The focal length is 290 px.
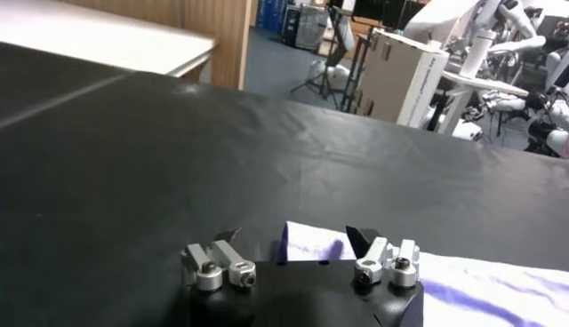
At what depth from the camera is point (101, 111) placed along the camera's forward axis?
38.6 cm

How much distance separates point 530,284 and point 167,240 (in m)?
0.294

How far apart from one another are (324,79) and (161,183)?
11.144 ft

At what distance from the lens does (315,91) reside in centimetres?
357.7

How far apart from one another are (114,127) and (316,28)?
19.468 ft

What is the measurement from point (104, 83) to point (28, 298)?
386 millimetres

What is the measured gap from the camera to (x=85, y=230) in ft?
0.720

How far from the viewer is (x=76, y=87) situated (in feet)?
1.430

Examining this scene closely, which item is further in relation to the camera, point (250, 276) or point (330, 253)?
point (330, 253)

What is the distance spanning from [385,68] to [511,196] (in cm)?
122.2

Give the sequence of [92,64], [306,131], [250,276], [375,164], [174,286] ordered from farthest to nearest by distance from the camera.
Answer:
[92,64]
[306,131]
[375,164]
[174,286]
[250,276]

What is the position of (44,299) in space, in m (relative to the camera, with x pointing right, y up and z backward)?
(-0.143, -0.080, -0.171)

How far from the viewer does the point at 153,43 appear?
2.609 ft

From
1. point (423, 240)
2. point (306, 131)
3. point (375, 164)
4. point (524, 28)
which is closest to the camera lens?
point (423, 240)

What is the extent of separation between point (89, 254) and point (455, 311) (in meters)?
0.266

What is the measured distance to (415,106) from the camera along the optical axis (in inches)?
48.91

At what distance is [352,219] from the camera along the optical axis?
29.6 centimetres

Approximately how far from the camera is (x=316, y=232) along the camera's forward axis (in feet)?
0.865

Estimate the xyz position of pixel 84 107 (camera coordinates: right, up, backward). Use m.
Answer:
(-0.269, 0.077, -0.389)

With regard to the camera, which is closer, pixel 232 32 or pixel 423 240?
pixel 423 240

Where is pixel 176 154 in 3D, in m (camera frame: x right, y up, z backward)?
(-0.124, 0.012, -0.334)

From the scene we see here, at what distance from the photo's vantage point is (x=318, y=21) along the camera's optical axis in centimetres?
557.2

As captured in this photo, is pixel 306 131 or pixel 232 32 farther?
pixel 232 32
